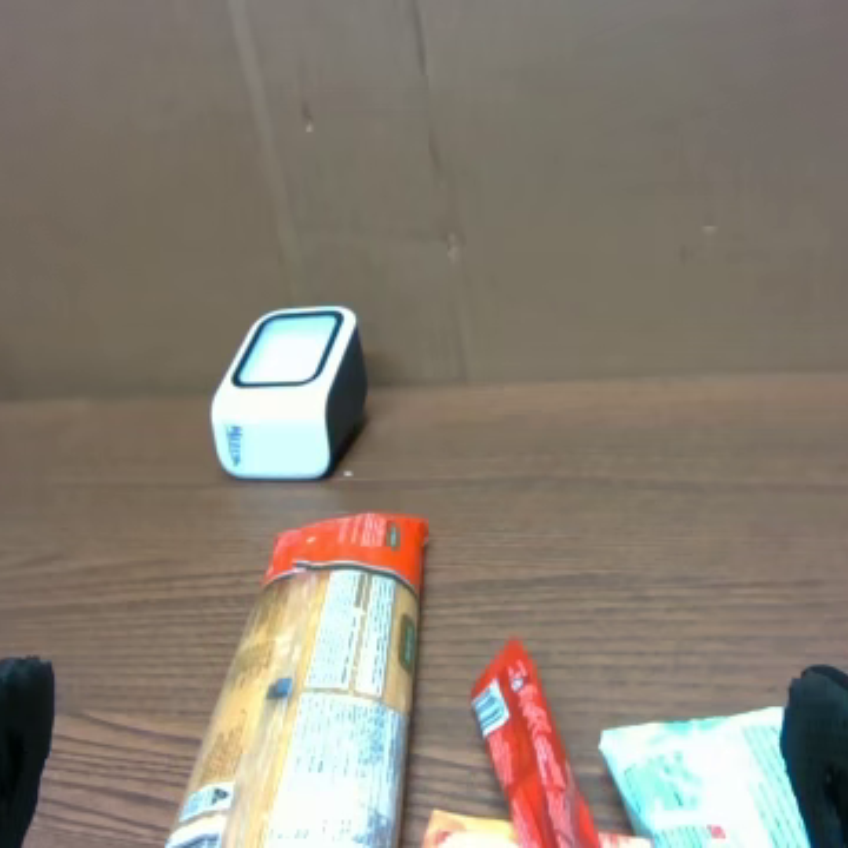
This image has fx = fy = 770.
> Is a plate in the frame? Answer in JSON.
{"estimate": false}
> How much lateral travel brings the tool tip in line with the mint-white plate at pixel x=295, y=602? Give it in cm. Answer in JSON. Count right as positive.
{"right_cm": null}
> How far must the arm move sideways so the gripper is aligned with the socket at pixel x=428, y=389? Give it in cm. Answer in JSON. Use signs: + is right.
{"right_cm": null}
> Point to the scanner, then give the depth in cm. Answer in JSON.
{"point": [290, 392], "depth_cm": 53.0}
